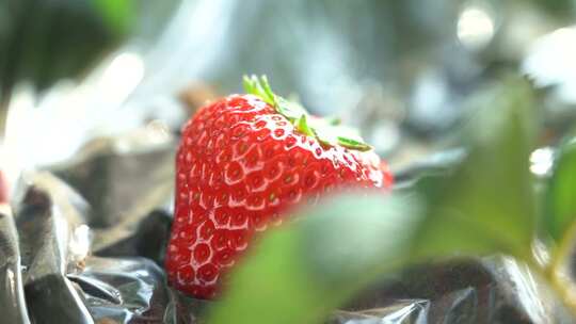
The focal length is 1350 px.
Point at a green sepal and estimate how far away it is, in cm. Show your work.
Location: (304, 117)
Edge pixels: (243, 81), (369, 149)
Apparent size = √((369 - 243)² + (149 - 81)²) = 143 px
Physical size ≈ 2.6 cm
Distance from the camera = focal length · physical size / apparent size = 1350 · 2.6 / 143 = 24.5 cm
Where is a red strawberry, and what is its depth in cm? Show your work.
Location: (253, 177)
Edge pixels: (165, 262), (330, 122)
Apparent size = √((330 - 165)² + (262 - 122)²) = 216 px
Physical size ≈ 3.8 cm
Distance from the camera = focal length · physical size / apparent size = 1350 · 3.8 / 216 = 23.8 cm
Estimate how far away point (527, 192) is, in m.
0.17
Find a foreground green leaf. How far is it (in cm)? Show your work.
Location: (488, 181)
Edge pixels: (464, 252), (520, 81)
Apparent size = √((520 - 464)² + (252 - 81)²) = 180 px
Physical size ≈ 2.3 cm
Distance from the camera = focal length · physical size / apparent size = 1350 · 2.3 / 180 = 17.2 cm
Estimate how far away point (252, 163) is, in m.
0.23
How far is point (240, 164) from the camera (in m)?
0.23
